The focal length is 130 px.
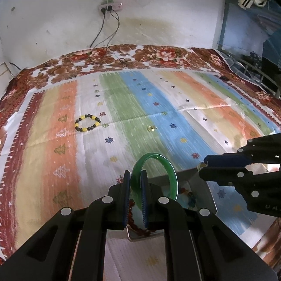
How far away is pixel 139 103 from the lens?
18.03 inches

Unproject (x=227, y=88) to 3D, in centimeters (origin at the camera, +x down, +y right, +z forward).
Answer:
(-34.1, 57.3, 68.7)

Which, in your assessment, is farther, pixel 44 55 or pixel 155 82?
pixel 44 55

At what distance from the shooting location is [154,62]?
826 mm

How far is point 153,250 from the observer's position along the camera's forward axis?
173 millimetres

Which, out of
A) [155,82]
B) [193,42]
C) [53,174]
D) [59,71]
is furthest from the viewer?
[193,42]

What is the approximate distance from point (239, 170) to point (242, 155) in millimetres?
27

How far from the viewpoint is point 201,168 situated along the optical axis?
14.1 cm

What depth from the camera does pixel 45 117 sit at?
391 millimetres

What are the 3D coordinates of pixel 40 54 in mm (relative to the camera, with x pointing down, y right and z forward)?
(-729, -821, 693)

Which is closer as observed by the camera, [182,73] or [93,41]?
[182,73]

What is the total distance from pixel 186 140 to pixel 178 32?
1.184 metres

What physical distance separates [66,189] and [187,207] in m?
0.251

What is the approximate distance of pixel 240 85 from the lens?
78.1 cm

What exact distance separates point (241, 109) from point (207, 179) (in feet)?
2.049

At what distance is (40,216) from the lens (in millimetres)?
179

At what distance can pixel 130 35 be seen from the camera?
859mm
